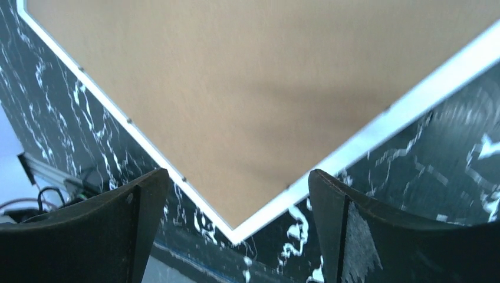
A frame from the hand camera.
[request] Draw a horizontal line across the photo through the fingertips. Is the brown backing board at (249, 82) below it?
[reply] no
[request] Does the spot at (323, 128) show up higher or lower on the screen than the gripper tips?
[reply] higher
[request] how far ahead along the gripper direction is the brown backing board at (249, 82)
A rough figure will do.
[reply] ~10 centimeters
